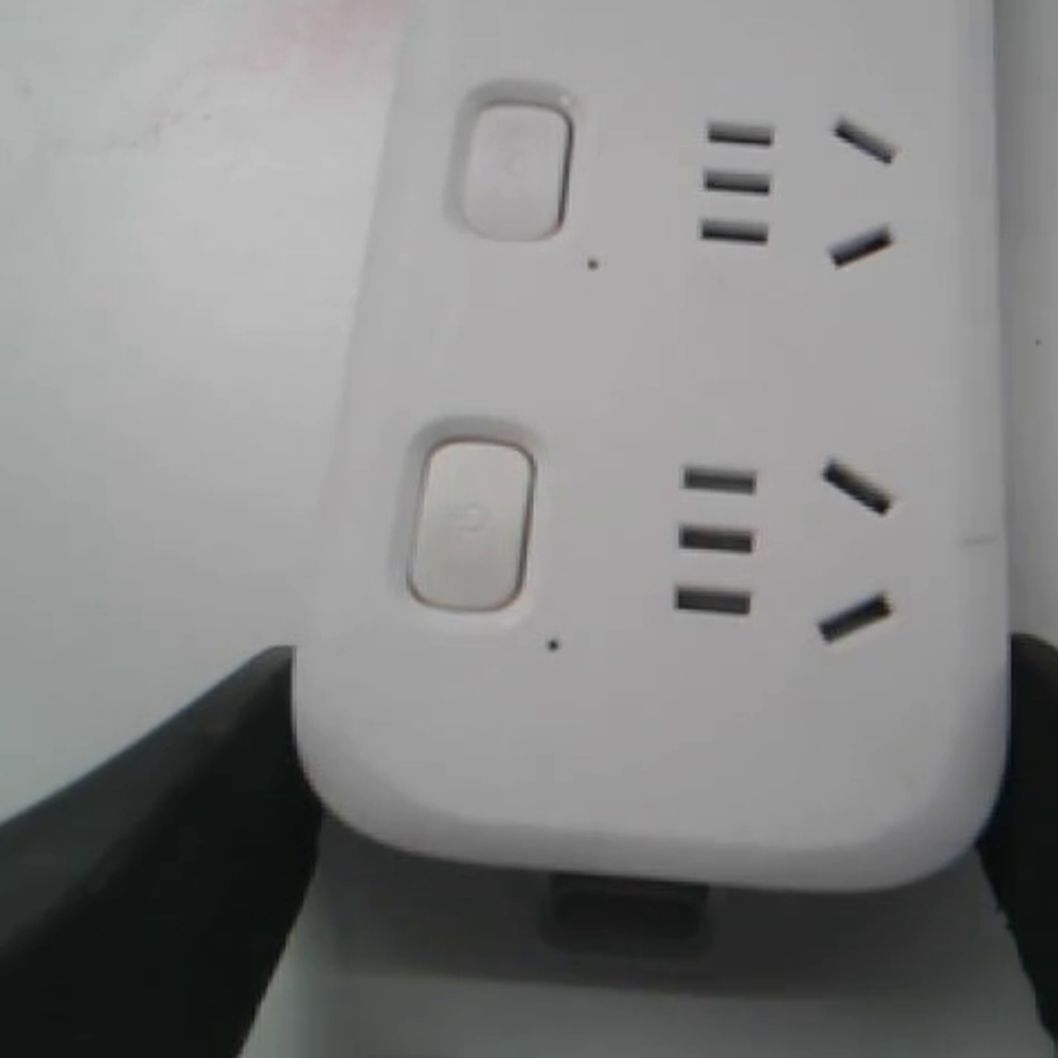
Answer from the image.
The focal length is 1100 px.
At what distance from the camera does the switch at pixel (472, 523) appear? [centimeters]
10.1
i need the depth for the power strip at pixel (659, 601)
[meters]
0.098
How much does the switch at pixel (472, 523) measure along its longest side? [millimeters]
16
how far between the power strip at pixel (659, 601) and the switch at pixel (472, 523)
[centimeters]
1.9
